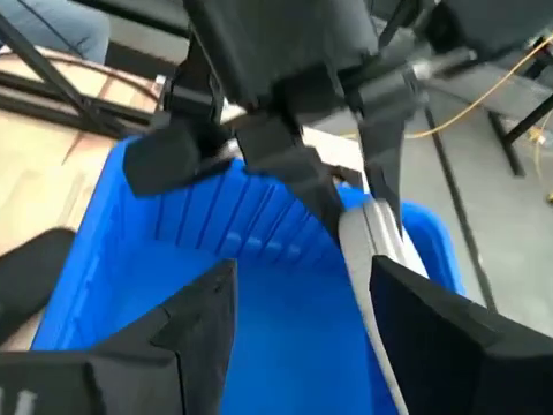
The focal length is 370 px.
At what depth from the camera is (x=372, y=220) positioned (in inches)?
6.37

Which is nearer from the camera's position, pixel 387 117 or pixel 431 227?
pixel 387 117

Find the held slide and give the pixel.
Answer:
[372,247]

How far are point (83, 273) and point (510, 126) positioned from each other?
382.0cm

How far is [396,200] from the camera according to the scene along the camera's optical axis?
18.4 cm

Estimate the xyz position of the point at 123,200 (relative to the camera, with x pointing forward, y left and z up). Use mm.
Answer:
(419, 172, 8)

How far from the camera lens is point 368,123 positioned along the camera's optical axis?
6.88 inches

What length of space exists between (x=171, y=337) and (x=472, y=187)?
2.902 meters

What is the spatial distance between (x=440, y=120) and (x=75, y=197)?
2.961 meters

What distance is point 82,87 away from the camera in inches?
27.43

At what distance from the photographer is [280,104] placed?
181mm

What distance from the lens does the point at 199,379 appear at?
0.068 metres

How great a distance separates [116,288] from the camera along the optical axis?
49.6cm

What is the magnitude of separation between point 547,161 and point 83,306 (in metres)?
3.813

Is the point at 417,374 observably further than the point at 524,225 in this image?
No

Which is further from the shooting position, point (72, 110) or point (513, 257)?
point (513, 257)

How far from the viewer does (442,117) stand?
3.001 meters

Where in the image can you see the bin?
(118, 254)

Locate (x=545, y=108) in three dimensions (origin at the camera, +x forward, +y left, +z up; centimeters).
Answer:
(281.8, -202.3, 74.1)
